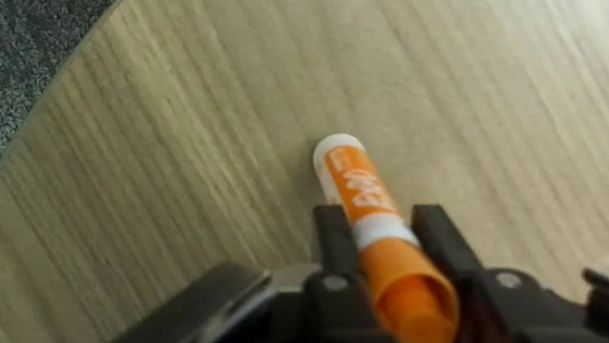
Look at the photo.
Operator: The spot at (x=4, y=130) is how far from the camera?
Robot: Around 108.4 cm
Operator: Is the gap between the camera and the spot at (x=367, y=202) smaller than 43 cm? Yes or no?
Robot: Yes
Operator: Find which of the spot at (x=263, y=123) and the spot at (x=345, y=338) lies farther from the camera.
Robot: The spot at (x=263, y=123)
Operator: From this vantage point, how far off is the spot at (x=440, y=8)?
Robot: Around 24.4 cm
